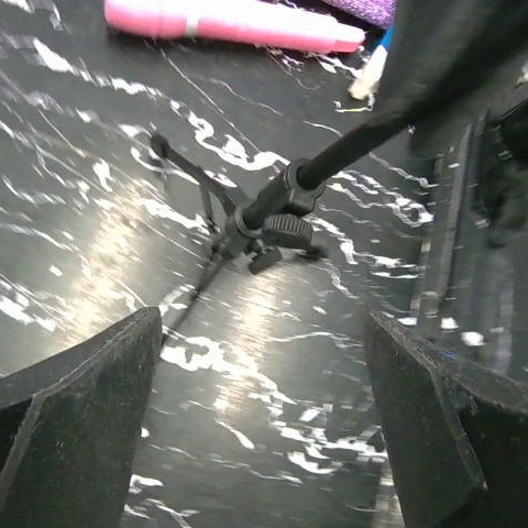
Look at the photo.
To be level with the pink microphone, the gripper must still advance 31 centimeters.
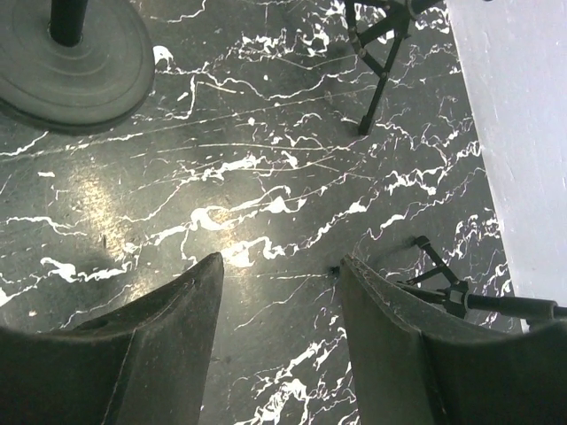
To be level with the round-based stand @ <80, 83>, the gripper must still advance 14 centimeters.
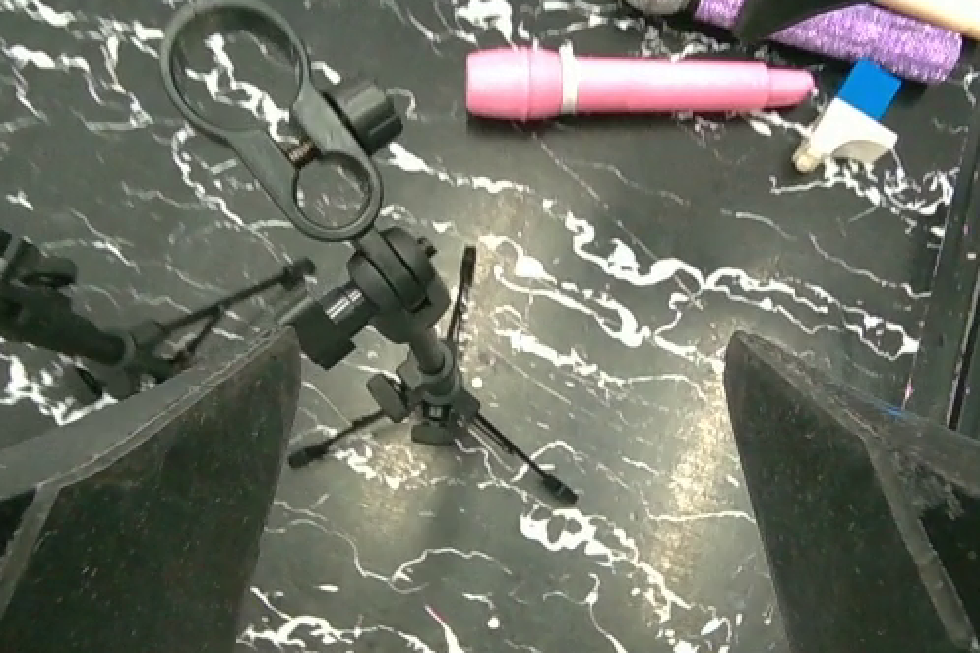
To be level with the tripod stand @ <12, 294>, the gripper must still advance 9 centimeters.
